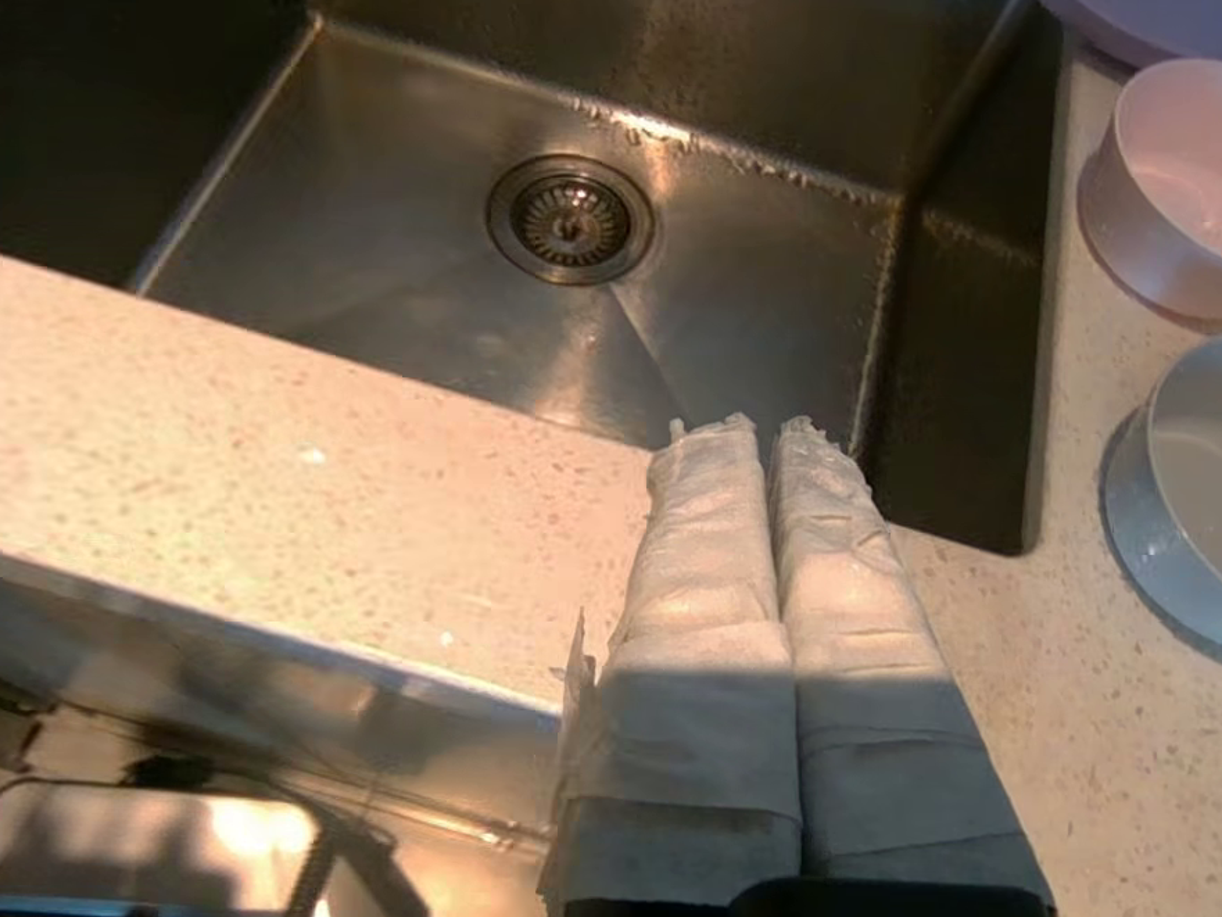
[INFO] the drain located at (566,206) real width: 11.8cm.
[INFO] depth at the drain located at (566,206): 64.1cm.
